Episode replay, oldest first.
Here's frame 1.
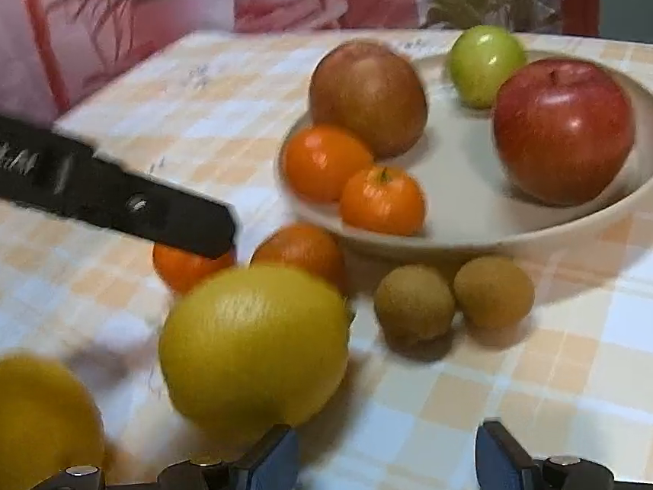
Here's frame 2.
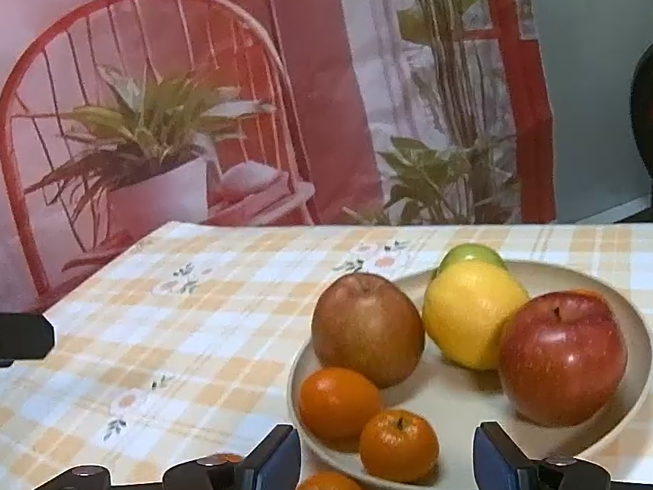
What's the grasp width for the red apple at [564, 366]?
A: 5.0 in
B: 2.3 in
B
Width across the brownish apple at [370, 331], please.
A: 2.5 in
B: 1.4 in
A
